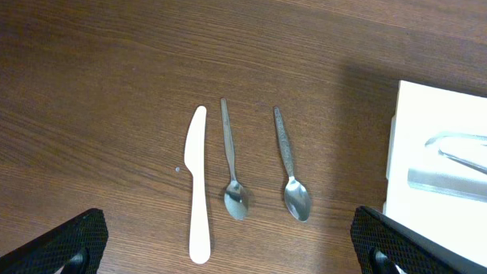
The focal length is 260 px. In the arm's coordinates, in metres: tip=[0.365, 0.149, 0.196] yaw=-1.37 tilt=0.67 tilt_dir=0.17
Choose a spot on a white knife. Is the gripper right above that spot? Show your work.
White knife: pixel (193, 152)
Spot straight below the gripper: (226, 198)
Gap right in the image ~ -0.037 m
Gap up in the image ~ 0.052 m
Image right, in the arm's axes = (cos(yaw), sin(yaw)) = (cos(-1.37), sin(-1.37)) = (0.199, -0.980)
Image up, in the arm's axes = (-sin(yaw), cos(yaw)) = (0.980, 0.199)
Move = gap right * image right + gap up * image up = -0.037 * (0.199, -0.980) + 0.052 * (0.980, 0.199) = (0.044, 0.047) m
Goal = tip + move = (0.365, 0.149) + (0.044, 0.047) = (0.409, 0.196) m
Length of the move = sqrt(0.044**2 + 0.047**2) = 0.064 m
Lined up (within 0.02 m)? 0.064 >= 0.02, so no
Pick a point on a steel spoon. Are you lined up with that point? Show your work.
Steel spoon: pixel (297, 198)
Spot straight below the gripper: (226, 198)
Gap right in the image ~ 0.082 m
Gap up in the image ~ 0.000 m
Image right, in the arm's axes = (cos(yaw), sin(yaw)) = (cos(-1.37), sin(-1.37)) = (0.199, -0.980)
Image up, in the arm's axes = (-sin(yaw), cos(yaw)) = (0.980, 0.199)
Move = gap right * image right + gap up * image up = 0.082 * (0.199, -0.980) + 0.000 * (0.980, 0.199) = (0.016, -0.080) m
Goal = tip + move = (0.365, 0.149) + (0.016, -0.080) = (0.381, 0.069) m
Length of the move = sqrt(0.016**2 + (-0.080)**2) = 0.082 m
Lined up (within 0.02 m)? 0.082 >= 0.02, so no
